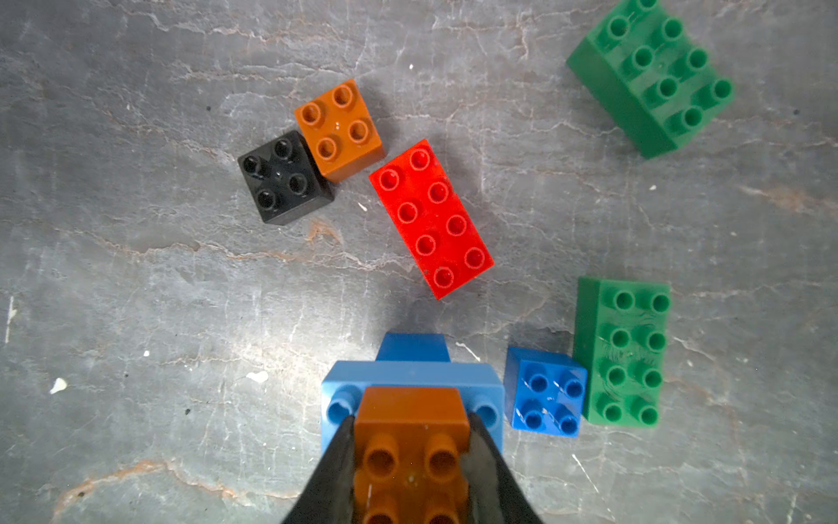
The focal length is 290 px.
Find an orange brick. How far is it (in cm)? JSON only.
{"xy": [408, 453], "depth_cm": 8.0}
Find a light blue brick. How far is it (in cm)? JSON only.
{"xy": [408, 374], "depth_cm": 10.8}
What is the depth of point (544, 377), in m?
0.13
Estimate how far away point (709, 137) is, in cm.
14.9
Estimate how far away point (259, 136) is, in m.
0.16
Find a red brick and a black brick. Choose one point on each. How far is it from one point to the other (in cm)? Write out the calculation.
Red brick: at (430, 218), depth ≈ 13.6 cm
Black brick: at (283, 177), depth ≈ 13.8 cm
Difference across the image ≈ 7.1 cm
Depth difference = 13.8 − 13.6 = 0.2 cm
Distance = √(difference across the image² + depth difference²) = √(7.1² + 0.2²) = 7.1 cm
